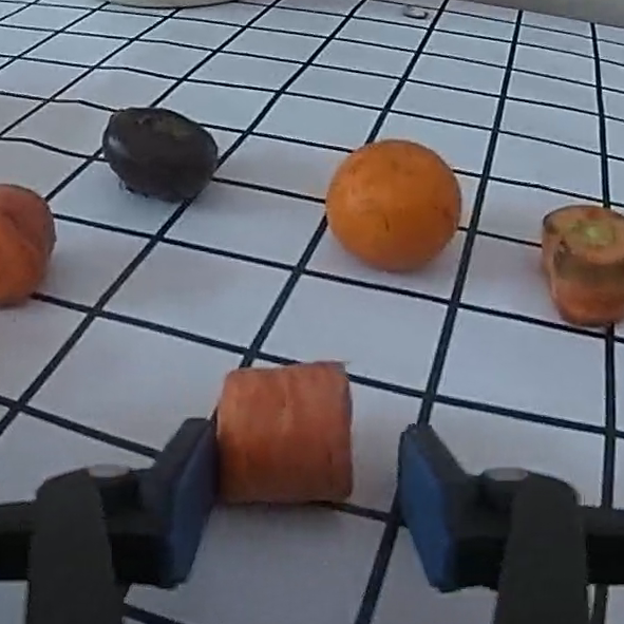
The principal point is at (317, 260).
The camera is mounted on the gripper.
With axes x right, y down, z forward, give the vector in cm that goes from the camera to the carrot chunk. -> (-0.5, 3.1, 13.7)
